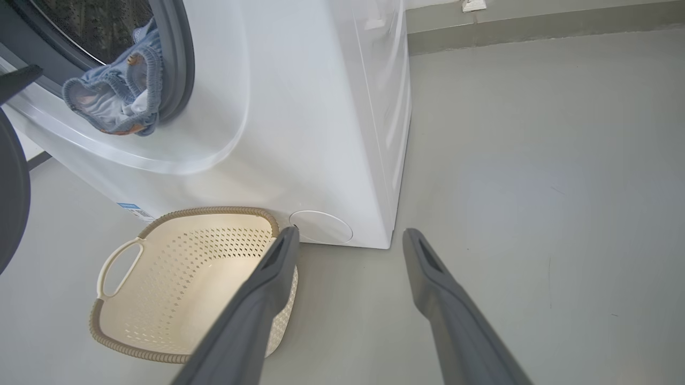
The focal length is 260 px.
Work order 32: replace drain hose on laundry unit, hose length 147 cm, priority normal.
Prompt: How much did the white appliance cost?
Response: The photo can't tell me that.

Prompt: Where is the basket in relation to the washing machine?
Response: The basket is on the floor next to the front of the washing machine.

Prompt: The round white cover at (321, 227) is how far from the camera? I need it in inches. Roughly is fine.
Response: 17 inches

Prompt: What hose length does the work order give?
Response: 147 cm

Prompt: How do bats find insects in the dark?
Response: Many bats make high-pitched calls and listen for the echoes.

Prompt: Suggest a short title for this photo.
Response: Laundry Time

